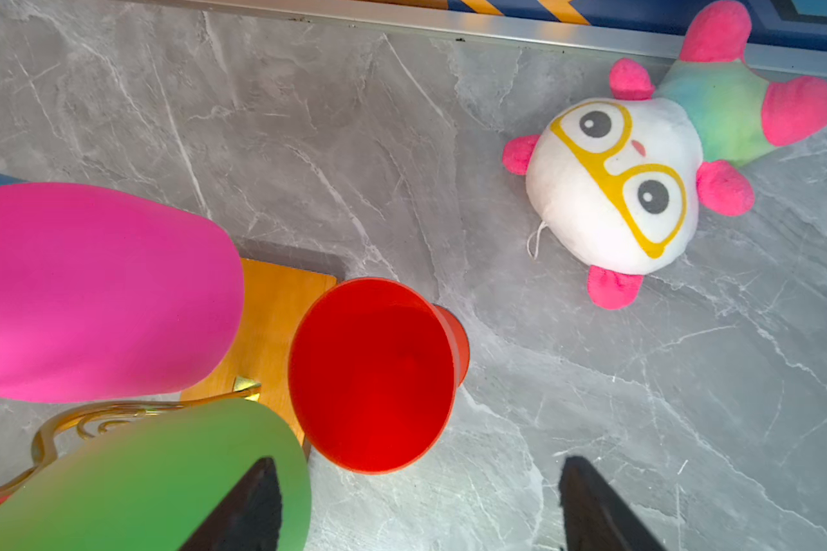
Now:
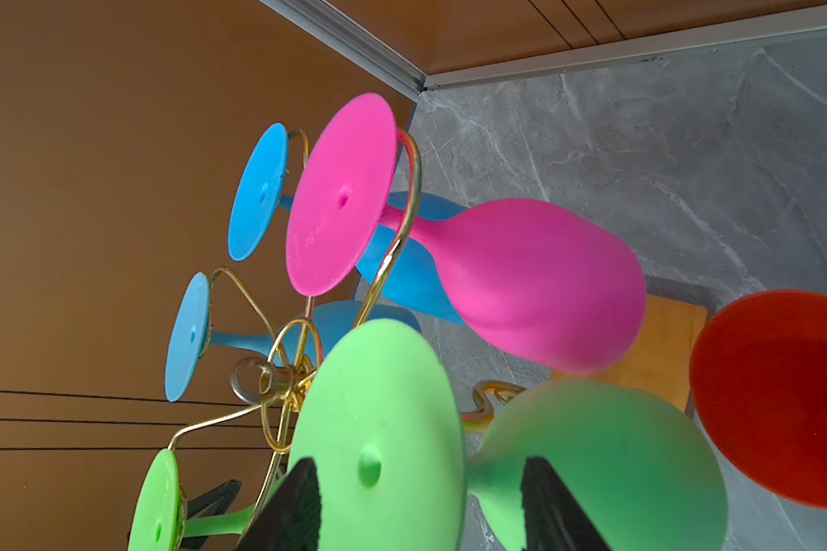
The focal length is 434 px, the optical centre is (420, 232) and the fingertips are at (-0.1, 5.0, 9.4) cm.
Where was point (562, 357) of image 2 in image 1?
[129, 387]
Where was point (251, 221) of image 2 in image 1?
out of view
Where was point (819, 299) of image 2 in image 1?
[386, 283]
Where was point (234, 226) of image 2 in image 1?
out of view
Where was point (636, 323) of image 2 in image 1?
[232, 329]
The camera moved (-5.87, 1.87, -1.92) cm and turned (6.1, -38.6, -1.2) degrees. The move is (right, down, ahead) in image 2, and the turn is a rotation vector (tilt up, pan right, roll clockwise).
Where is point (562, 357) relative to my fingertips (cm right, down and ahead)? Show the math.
Match in image 1: (129, 387)
Lens distortion: small
Without the rotation = (129, 387) rotated by (-6.1, 38.6, 1.2) degrees = (449, 408)
Shift in x = 449 - 562 = -113 px
Pixels from centre = 449 - 420 = 29 px
Depth = (focal length * move right - pixels from centre * move ahead) / shift = (434 * (-5.87) - 29 * (-1.92)) / (-113) = (-2547.58 - (-55.68)) / (-113) = -2491.9 / (-113) = 22.1 cm
Right of the camera ~ 7.2 cm
Down from the camera ~ 6.0 cm
From the fingertips = (right, down, depth) - fingertips = (7.2, 6.0, 22.1) - (-0.1, 5.0, 9.4) = (7.3, 1.0, 12.7) cm
Between the fingers? no
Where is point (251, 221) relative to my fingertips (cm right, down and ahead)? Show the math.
Match in image 1: out of view, so can't triangulate
Estimated depth ~ 24.0 cm
Right of the camera = (x - centre x) * depth / focal length = (251 - 420) * 24.0 / 434 = -9.3 cm
Down from the camera = (y - centre y) * depth / focal length = (221 - 232) * 24.0 / 434 = -0.6 cm
From the fingertips = (right, down, depth) - fingertips = (-9.3, -0.6, 24.0) - (-0.1, 5.0, 9.4) = (-9.2, -5.6, 14.6) cm
Between the fingers? no
